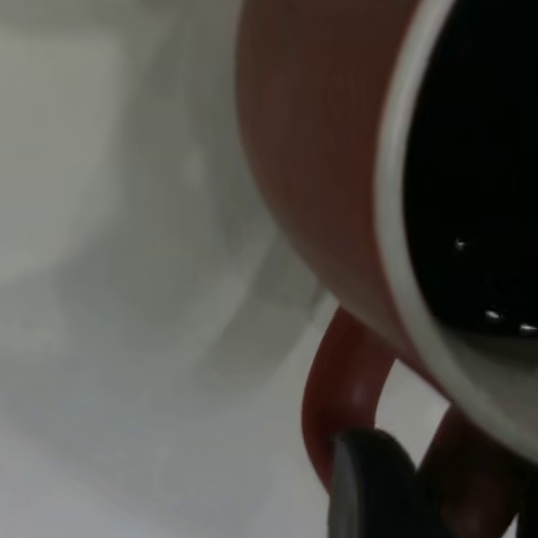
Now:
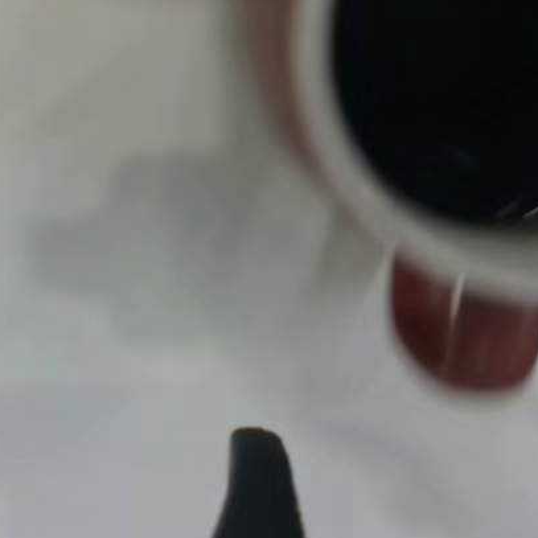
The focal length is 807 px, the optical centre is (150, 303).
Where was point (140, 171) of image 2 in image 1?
out of view
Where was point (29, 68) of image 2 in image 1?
out of view
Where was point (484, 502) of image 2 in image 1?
out of view
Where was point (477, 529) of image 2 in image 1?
out of view
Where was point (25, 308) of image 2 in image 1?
out of view
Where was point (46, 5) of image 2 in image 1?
out of view
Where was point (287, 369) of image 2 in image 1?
out of view
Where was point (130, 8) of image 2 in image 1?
out of view
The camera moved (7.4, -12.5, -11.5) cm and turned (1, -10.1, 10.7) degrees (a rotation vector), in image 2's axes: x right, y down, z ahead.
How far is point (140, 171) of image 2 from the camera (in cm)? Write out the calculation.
Same point in image 1: out of view, so can't triangulate
Estimated depth ≈ 23.6 cm
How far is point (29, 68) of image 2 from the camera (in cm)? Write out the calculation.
Same point in image 1: out of view, so can't triangulate
Estimated depth ≈ 22.6 cm
